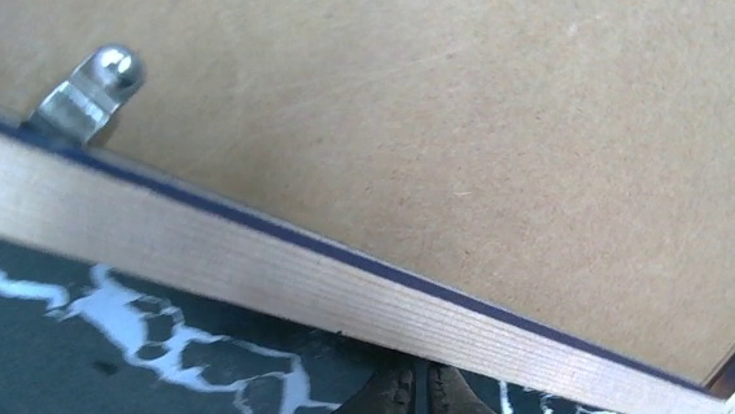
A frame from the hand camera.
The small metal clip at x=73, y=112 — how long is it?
0.020 m.
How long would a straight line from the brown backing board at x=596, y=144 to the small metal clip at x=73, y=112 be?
It comes to 0.110 m.
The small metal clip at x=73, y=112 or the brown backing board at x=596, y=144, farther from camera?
I think the brown backing board.
